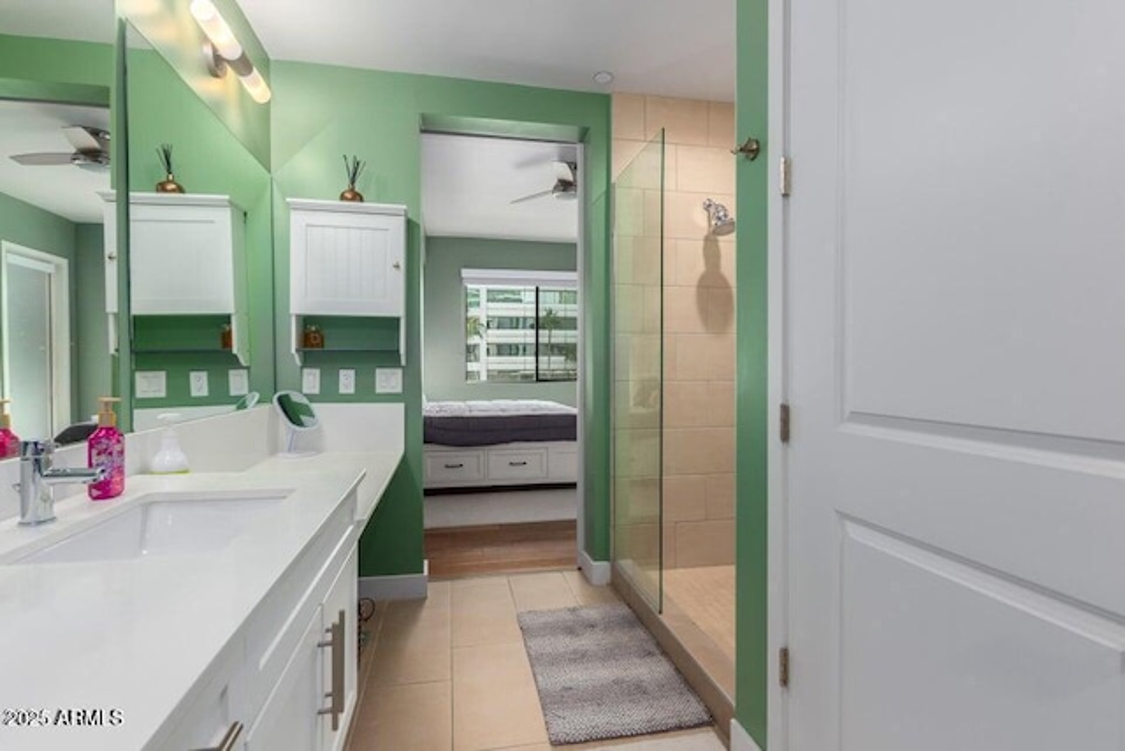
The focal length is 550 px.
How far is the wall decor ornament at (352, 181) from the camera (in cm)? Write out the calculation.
Opposite edges: (354, 155), (350, 202)
Actual span ≈ 23.3 cm
Apparent span = √((354 - 350)² + (202 - 155)²) = 47 px
Distance from the camera = focal length × actual span / apparent span = 550 × 23.3 / 47 = 272.7 cm
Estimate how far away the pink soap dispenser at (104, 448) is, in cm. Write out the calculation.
Opposite edges: (107, 396), (106, 499)
Actual span ≈ 22.5 cm
Apparent span = √((107 - 106)² + (499 - 396)²) = 103 px
Distance from the camera = focal length × actual span / apparent span = 550 × 22.5 / 103 = 120.1 cm
